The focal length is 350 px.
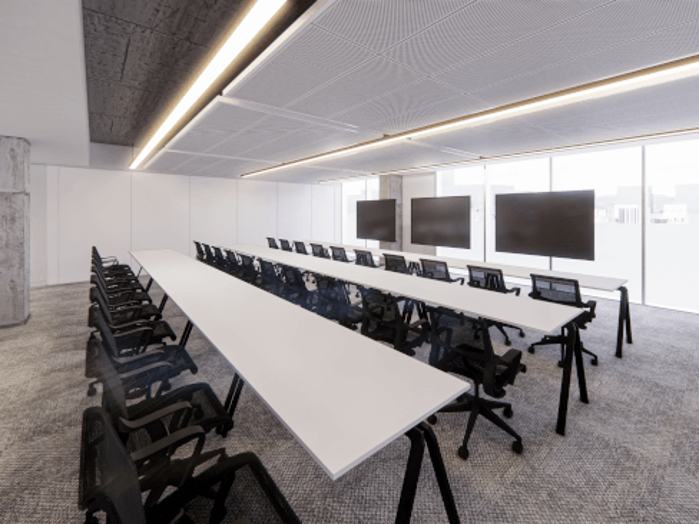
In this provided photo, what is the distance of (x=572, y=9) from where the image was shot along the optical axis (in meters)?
1.86

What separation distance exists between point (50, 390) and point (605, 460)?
426 cm

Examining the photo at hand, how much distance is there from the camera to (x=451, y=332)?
2.26m

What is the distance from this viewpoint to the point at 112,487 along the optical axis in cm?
111

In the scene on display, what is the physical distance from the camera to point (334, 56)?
8.49 ft

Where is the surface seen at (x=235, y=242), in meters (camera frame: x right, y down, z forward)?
(-3.23, -0.57, 10.86)

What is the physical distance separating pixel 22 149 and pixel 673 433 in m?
7.66

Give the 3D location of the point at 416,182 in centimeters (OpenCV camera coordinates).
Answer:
(191, -220, 960)

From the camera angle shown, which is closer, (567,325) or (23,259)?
(567,325)

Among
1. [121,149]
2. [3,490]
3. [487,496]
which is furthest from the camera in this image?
[121,149]

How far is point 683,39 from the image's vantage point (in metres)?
2.10

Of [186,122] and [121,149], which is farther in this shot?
[121,149]

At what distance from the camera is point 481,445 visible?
2.21 meters

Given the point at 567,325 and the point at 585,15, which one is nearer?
the point at 585,15

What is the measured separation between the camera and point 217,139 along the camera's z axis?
548cm

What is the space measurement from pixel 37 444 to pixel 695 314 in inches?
301

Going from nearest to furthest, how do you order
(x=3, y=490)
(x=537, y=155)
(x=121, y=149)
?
1. (x=3, y=490)
2. (x=537, y=155)
3. (x=121, y=149)

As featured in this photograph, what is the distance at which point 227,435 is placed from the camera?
2.49 m

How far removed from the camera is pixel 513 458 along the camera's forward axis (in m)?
2.07

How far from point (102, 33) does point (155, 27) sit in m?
0.48

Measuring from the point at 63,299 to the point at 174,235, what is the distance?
10.5ft

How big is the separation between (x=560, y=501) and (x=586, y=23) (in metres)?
2.75

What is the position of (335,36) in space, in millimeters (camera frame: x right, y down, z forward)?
(-68, -1453, 2301)
